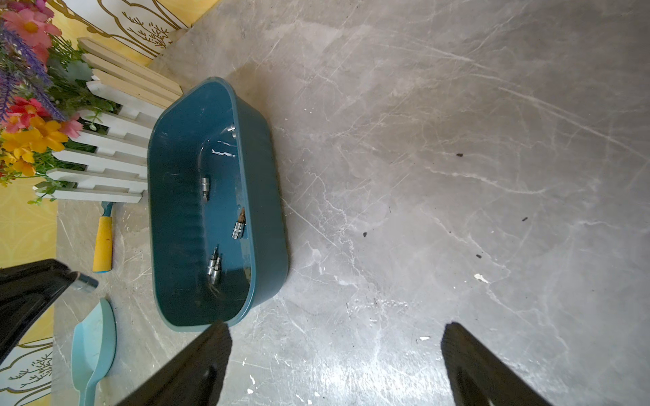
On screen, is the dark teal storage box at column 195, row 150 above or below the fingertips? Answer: The dark teal storage box at column 195, row 150 appears above the fingertips in the picture.
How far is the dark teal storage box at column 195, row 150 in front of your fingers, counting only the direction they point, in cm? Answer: 27 cm along the approach axis.
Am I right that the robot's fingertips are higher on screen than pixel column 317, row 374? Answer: Yes.
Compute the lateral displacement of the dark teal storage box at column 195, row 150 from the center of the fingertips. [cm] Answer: 20 cm left, more or less.
